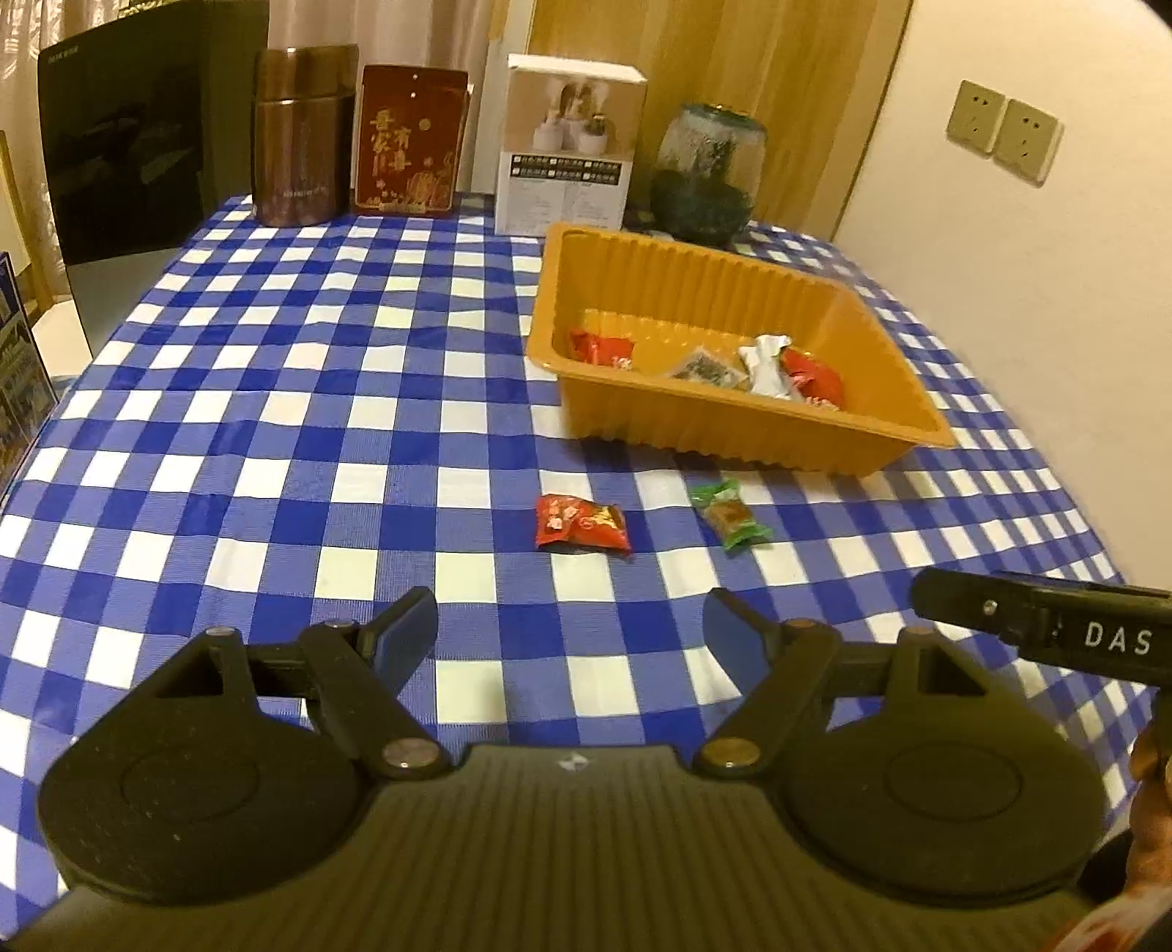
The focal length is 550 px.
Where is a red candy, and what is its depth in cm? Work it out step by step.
Location: (581, 524)
Opposite edges: (537, 520), (625, 527)
Apparent span = sqrt((625 - 537)^2 + (527 - 520)^2) = 88 px
Physical span: about 4.3 cm
Distance = focal length * physical span / apparent span = 550 * 4.3 / 88 = 26.9 cm
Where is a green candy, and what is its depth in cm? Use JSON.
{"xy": [731, 515], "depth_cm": 27.7}
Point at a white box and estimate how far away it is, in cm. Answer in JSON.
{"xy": [568, 143], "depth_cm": 46.2}
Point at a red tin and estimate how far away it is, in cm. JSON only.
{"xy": [411, 140], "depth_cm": 45.9}
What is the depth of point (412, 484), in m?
0.273
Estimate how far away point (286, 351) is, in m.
0.330
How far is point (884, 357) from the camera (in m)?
0.355
